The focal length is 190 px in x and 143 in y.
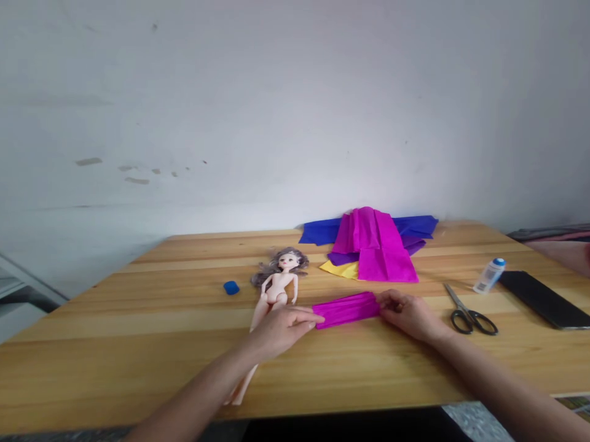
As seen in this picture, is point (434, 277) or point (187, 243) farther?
point (187, 243)

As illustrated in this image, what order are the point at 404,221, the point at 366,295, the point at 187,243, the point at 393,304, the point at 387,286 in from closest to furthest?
the point at 393,304 < the point at 366,295 < the point at 387,286 < the point at 404,221 < the point at 187,243

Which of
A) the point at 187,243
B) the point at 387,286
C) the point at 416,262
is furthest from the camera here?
the point at 187,243

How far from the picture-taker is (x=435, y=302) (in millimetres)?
353

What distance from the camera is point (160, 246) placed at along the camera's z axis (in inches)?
31.39

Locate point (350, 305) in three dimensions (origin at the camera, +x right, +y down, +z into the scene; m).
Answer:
(0.108, 0.214, 0.355)

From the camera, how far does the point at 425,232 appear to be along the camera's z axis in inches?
22.66

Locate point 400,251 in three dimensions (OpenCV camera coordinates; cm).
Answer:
(29.4, 11.3, 49.0)

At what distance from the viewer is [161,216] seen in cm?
82.5

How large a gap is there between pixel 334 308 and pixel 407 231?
41.5cm

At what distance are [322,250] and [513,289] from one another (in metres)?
0.473

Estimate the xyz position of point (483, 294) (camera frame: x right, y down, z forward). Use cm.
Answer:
(40.2, 21.2, 34.2)

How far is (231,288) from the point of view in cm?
48.7

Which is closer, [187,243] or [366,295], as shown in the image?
[366,295]

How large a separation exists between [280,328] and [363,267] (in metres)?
0.272

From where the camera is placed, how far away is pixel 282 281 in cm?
45.9

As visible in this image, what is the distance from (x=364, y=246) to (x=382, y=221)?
161 millimetres

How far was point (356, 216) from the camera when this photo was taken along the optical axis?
66.5 centimetres

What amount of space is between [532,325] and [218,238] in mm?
884

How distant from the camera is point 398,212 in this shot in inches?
26.54

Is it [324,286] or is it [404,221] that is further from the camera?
[404,221]

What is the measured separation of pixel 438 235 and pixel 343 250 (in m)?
0.334

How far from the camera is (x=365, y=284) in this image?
0.432 meters
